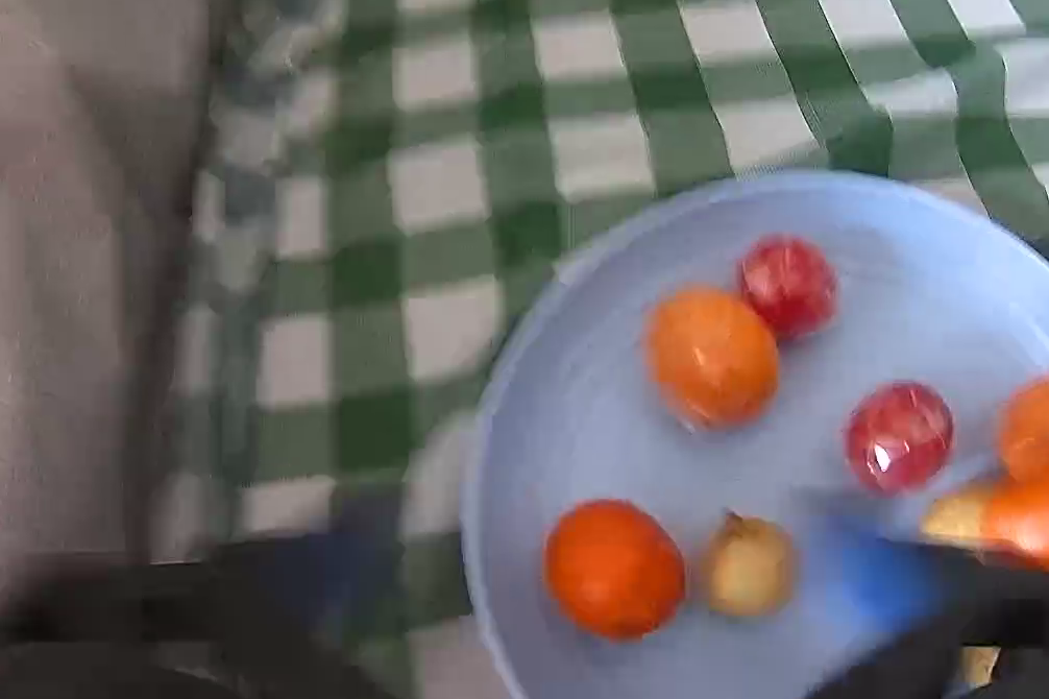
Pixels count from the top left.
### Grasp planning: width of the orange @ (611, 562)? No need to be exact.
My estimate is 4cm.

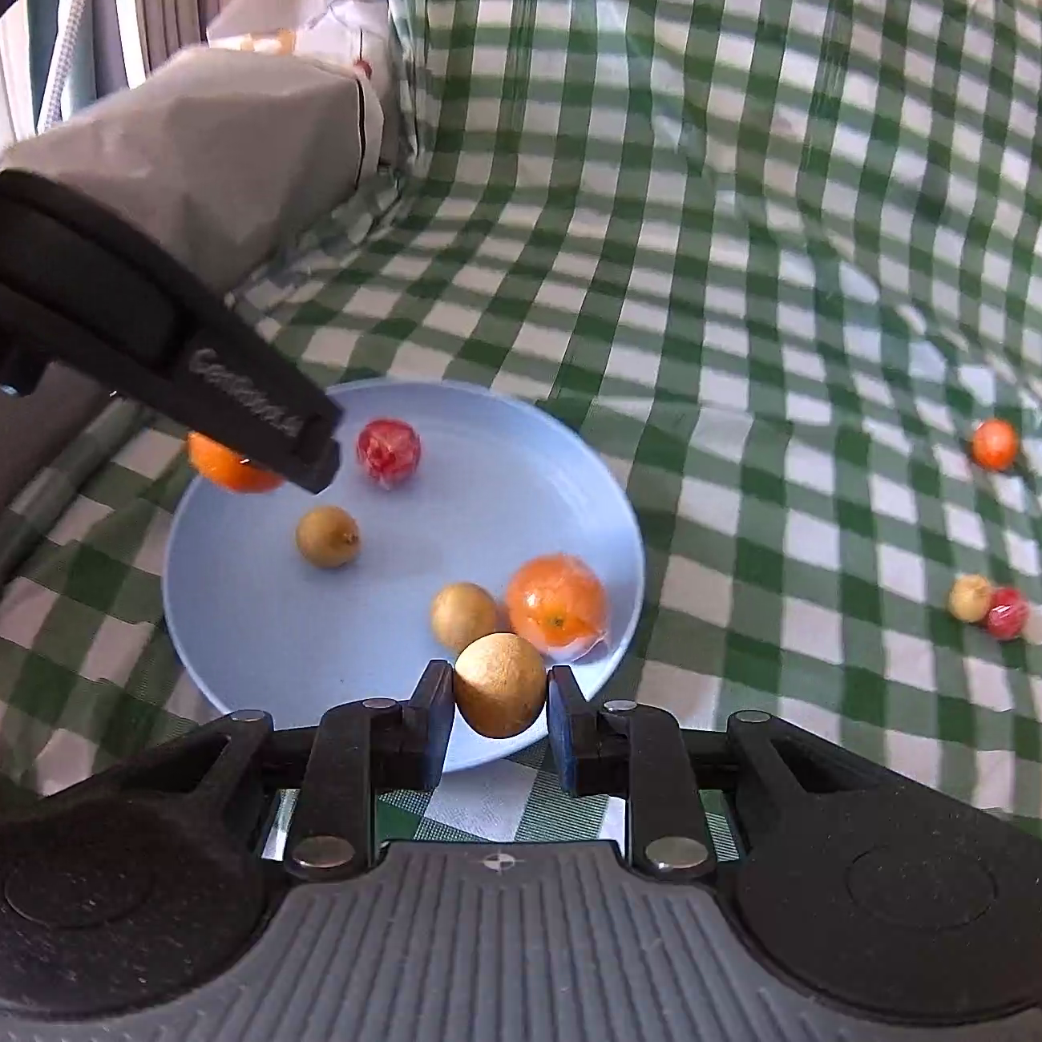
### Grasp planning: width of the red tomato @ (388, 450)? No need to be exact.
My estimate is 3cm.

